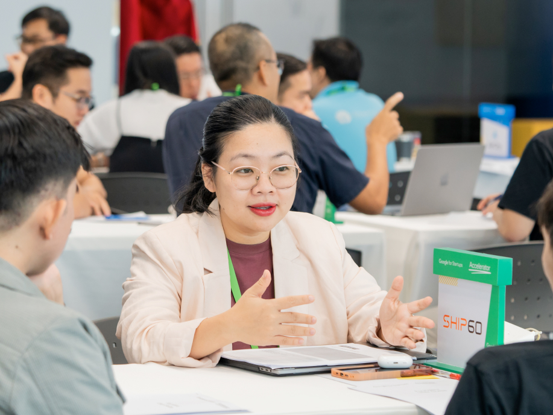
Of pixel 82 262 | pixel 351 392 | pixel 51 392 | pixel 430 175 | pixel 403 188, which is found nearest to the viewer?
pixel 51 392

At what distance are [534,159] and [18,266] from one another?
389 centimetres

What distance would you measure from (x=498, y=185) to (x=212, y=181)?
24.2 feet

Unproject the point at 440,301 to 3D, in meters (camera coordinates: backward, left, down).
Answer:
(-3.11, -0.36, 0.20)

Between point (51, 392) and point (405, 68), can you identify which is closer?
point (51, 392)

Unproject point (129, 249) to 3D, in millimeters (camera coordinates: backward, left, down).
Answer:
(-5671, 584, 167)

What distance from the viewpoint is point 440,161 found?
22.2ft

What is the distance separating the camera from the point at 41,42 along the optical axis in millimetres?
10285

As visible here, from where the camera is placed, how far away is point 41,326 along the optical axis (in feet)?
6.17

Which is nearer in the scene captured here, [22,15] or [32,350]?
[32,350]

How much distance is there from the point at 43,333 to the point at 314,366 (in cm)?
119

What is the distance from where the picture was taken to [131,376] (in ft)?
9.62

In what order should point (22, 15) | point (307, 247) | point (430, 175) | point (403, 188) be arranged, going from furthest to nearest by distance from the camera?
point (22, 15), point (403, 188), point (430, 175), point (307, 247)

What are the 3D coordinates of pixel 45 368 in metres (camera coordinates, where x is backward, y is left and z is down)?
(-1.85, 0.30, 0.21)

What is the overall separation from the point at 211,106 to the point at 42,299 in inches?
150

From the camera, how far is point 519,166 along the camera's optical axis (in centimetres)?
579

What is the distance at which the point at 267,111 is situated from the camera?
380 cm

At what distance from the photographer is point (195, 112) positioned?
5808mm

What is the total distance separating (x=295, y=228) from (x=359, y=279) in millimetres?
225

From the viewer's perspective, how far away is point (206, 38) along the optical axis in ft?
48.4

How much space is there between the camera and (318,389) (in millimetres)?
2752

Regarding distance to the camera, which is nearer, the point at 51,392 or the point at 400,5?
the point at 51,392

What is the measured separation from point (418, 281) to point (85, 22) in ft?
27.3
